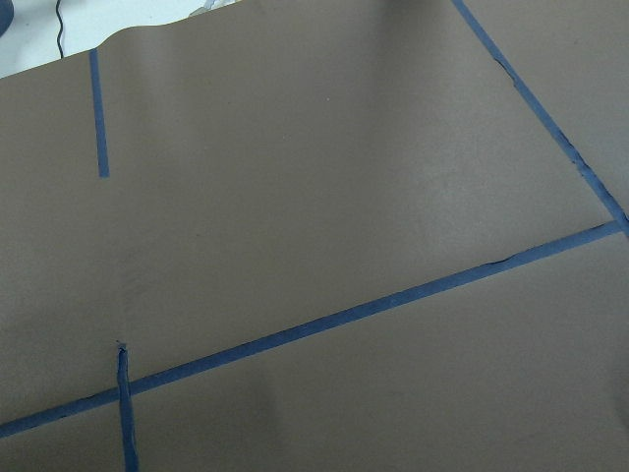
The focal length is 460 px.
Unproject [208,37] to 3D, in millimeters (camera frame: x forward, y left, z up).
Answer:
(509, 118, 224)

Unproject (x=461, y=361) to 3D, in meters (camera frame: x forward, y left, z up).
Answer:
(0.320, -0.103, -0.086)

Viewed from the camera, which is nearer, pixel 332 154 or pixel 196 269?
pixel 196 269

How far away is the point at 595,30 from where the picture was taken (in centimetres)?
44.1

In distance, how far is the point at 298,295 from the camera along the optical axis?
0.36 metres

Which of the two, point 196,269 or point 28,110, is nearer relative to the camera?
point 196,269

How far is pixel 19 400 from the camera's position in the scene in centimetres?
34.9

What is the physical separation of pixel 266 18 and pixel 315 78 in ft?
0.37

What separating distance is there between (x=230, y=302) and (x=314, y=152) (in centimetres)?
15.6

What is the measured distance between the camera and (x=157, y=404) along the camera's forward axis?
33.4 cm

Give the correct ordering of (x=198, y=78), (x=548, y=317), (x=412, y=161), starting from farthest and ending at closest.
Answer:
(x=198, y=78)
(x=412, y=161)
(x=548, y=317)

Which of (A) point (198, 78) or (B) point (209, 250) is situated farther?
(A) point (198, 78)

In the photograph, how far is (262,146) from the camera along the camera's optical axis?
1.413ft

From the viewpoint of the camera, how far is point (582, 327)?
31.9cm

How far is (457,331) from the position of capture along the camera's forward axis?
330 mm

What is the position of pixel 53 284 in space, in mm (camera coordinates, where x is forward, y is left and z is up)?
(392, 225, -40)

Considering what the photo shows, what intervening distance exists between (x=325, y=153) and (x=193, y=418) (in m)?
0.24

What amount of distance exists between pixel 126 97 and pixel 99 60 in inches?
3.01

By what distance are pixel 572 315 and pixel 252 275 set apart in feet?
0.79

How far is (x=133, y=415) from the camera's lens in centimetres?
33.3

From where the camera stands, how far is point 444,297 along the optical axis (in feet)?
1.12

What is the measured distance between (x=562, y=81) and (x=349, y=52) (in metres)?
0.20

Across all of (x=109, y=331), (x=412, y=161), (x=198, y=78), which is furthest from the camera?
(x=198, y=78)
